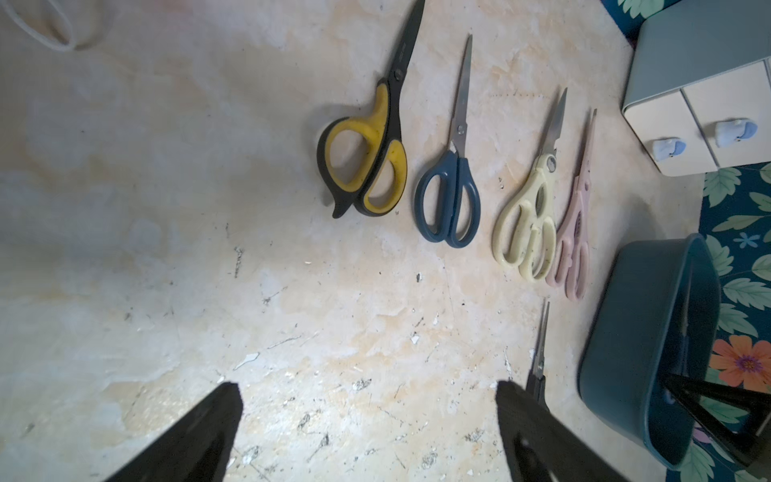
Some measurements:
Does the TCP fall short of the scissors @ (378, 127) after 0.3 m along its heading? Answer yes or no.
No.
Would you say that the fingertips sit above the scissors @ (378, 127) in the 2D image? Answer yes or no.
No.
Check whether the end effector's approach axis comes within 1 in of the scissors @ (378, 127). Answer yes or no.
No.
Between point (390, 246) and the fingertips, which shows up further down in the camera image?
The fingertips.
